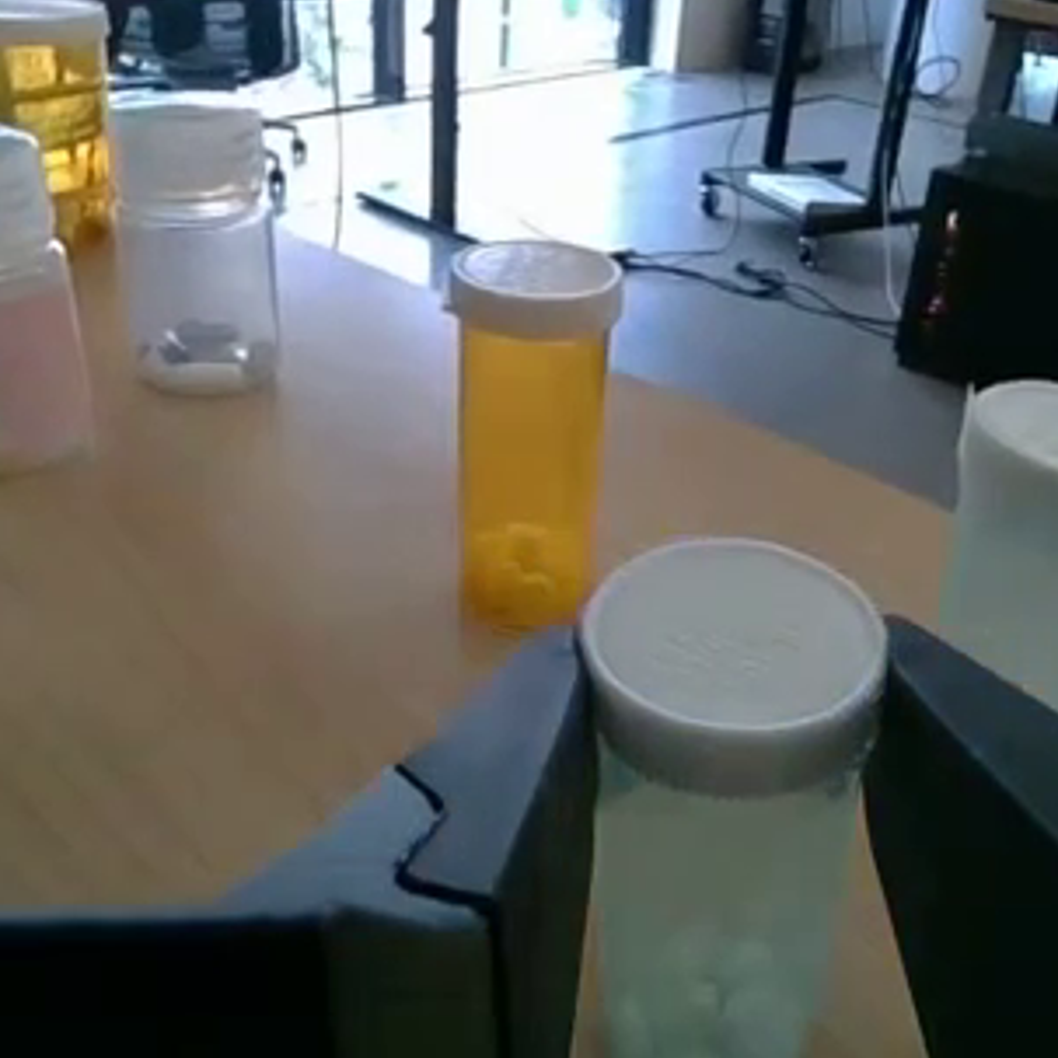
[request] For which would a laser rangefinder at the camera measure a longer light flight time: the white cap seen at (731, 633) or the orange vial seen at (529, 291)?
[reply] the orange vial
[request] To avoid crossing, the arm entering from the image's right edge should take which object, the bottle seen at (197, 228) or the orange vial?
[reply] the orange vial
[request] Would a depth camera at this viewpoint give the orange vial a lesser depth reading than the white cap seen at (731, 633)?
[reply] no
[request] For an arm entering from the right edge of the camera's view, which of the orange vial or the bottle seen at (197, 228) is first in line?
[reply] the orange vial
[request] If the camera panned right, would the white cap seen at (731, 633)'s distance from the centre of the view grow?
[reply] no
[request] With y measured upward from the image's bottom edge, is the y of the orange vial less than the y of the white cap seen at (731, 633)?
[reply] no
